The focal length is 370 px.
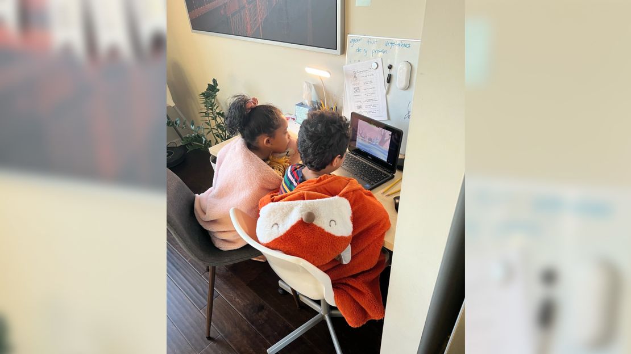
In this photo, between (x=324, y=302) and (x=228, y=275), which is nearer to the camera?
(x=324, y=302)

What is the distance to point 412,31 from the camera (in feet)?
5.05

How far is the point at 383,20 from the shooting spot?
1.60 meters

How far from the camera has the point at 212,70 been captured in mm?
2643

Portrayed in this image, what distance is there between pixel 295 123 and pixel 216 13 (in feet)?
2.89

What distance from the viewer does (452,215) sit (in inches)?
24.5

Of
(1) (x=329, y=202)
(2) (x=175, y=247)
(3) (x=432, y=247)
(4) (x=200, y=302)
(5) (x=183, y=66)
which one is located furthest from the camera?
(5) (x=183, y=66)

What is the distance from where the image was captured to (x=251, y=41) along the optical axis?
2195 mm

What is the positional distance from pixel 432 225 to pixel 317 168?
2.55 feet

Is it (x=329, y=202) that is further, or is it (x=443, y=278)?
(x=329, y=202)

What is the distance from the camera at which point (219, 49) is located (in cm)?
247

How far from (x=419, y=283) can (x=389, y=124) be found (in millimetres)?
1142

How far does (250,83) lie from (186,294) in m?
1.36

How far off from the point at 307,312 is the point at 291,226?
89 cm

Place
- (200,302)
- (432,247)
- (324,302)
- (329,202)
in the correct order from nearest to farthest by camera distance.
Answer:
1. (432,247)
2. (329,202)
3. (324,302)
4. (200,302)

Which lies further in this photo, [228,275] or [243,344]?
[228,275]

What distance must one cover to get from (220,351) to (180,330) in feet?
0.80

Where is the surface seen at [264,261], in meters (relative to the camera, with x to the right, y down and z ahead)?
(-0.29, 0.48, 2.08)

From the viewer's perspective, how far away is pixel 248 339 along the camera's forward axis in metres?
1.68

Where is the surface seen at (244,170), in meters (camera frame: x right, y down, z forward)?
(-0.28, -0.03, 1.46)

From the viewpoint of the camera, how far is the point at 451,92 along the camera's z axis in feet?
1.71

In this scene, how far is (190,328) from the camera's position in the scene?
174cm

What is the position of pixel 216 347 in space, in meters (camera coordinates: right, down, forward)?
(-0.45, 0.77, 1.65)
